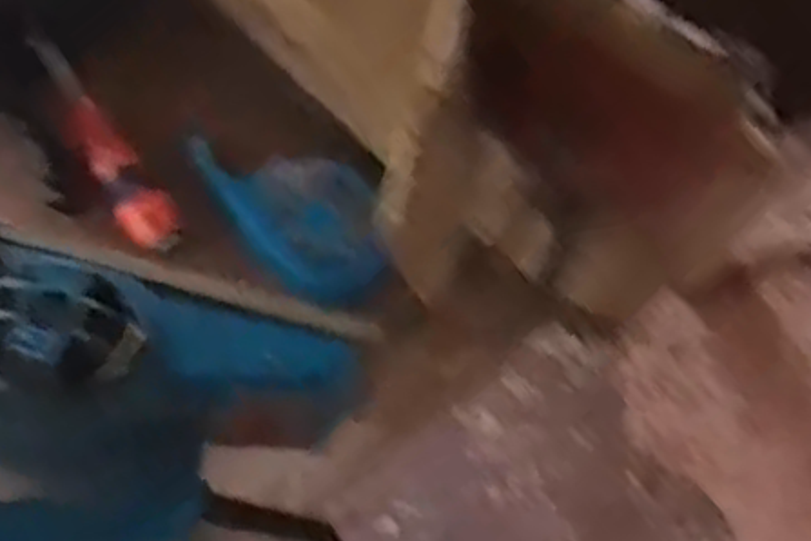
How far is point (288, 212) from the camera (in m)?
0.693
